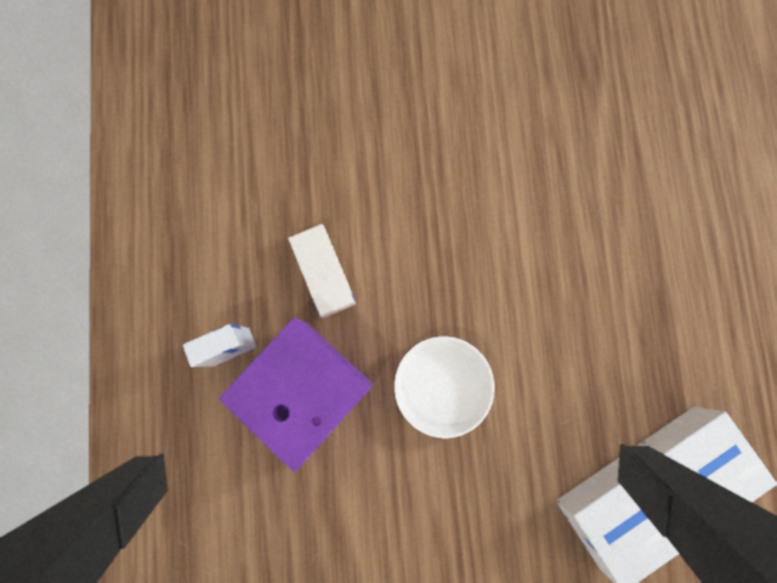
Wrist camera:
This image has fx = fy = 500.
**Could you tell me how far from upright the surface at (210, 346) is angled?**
90°

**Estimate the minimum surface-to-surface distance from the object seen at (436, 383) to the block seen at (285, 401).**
2.0 centimetres

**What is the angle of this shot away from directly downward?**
8°

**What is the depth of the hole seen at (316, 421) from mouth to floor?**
0.4 centimetres

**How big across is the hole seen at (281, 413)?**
1.4 centimetres

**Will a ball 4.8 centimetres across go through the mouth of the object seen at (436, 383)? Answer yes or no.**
yes

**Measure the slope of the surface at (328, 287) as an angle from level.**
0°

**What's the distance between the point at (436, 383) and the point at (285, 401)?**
14.2 centimetres

